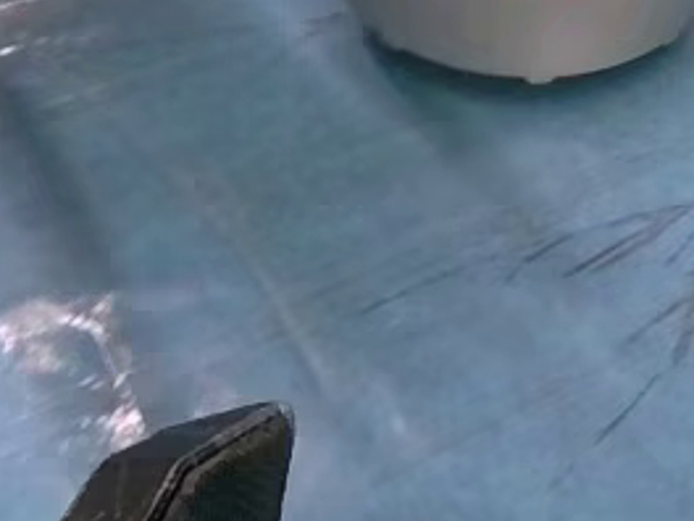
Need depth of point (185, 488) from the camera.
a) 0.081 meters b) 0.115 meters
a
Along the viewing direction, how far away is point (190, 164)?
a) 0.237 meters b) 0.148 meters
a
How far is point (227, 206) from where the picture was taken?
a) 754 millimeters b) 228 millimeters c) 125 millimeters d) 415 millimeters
b
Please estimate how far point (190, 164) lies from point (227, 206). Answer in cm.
1.6 centimeters.
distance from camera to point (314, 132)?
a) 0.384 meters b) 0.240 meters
b
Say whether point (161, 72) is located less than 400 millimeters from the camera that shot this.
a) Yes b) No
a
